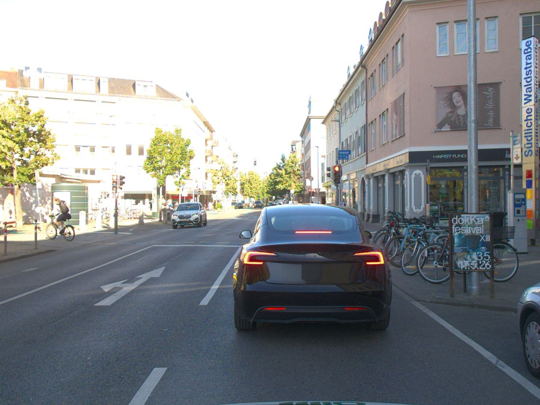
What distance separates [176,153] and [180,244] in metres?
25.7

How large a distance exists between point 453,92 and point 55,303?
890 inches

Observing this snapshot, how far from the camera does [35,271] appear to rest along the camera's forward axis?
13.3 m

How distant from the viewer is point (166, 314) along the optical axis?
7.44 m

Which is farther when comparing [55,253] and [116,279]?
[55,253]

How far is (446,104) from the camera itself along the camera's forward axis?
26.5m

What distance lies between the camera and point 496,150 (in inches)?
1007

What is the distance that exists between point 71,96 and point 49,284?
74211 mm

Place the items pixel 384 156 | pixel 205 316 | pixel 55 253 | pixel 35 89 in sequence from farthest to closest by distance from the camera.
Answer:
1. pixel 35 89
2. pixel 384 156
3. pixel 55 253
4. pixel 205 316

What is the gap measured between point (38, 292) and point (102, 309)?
7.74 feet

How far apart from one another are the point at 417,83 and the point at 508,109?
4478 millimetres

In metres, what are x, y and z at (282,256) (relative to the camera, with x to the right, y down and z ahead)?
(0.14, 0.53, 5.64)

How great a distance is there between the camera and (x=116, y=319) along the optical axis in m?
7.24

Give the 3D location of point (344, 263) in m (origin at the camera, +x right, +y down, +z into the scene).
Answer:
(0.78, 0.61, 5.69)

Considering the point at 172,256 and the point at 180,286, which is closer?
the point at 180,286

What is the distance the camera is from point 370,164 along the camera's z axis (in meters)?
38.1

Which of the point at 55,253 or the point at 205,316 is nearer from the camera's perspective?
the point at 205,316

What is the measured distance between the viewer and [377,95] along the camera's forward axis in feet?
117

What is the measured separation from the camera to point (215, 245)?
18.8 m

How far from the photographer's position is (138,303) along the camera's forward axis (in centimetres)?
839

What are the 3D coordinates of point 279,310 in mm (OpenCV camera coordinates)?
(97, 1063, 5647)

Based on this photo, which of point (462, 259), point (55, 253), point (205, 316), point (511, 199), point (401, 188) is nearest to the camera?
point (205, 316)

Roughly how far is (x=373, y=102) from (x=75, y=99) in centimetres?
5552
